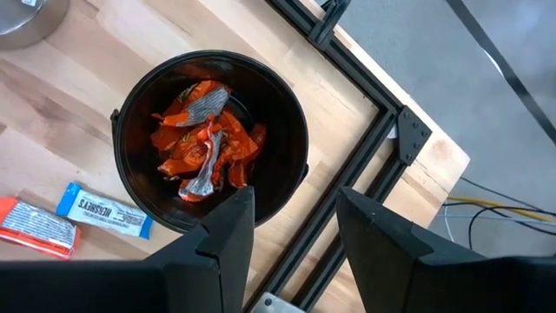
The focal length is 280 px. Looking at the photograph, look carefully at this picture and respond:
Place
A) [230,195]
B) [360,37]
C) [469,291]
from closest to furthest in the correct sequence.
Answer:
[469,291]
[230,195]
[360,37]

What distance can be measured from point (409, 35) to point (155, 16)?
4.624ft

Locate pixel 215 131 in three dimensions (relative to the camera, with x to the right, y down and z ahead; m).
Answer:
(-0.059, -0.022, 0.270)

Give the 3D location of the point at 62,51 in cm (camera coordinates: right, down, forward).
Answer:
(-21.1, -10.2, 27.7)

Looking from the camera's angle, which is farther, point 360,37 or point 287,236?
point 360,37

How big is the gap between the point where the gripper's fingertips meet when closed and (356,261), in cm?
2.9

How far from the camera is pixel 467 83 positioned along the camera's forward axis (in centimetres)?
152.5

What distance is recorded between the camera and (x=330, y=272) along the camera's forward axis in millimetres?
378

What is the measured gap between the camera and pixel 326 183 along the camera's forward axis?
37.8cm

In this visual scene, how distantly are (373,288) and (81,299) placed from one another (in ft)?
0.227

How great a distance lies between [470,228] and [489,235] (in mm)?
212

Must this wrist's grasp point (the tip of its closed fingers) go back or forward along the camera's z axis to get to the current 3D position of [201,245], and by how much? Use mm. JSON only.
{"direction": "back", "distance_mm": 45}

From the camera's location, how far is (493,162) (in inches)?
64.44

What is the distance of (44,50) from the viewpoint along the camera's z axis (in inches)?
10.73

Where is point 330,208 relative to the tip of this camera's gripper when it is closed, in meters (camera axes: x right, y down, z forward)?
(0.060, 0.051, 0.258)

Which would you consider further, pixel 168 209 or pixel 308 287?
pixel 308 287

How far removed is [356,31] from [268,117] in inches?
46.88

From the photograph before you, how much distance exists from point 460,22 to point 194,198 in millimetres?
1753

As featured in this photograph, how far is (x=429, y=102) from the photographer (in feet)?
4.780

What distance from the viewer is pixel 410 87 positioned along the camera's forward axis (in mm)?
1416

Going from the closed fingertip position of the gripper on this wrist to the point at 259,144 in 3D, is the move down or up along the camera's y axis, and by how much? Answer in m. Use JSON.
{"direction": "up", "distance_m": 0.029}

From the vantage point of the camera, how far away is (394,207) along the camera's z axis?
1.365 ft

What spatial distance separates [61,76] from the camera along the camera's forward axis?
0.913 feet

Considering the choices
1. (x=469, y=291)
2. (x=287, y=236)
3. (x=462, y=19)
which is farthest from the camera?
(x=462, y=19)

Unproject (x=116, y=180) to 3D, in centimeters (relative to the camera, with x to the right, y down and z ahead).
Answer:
(-17.2, 2.8, 30.4)

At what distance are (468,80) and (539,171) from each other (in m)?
0.834

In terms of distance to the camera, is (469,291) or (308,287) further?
(308,287)
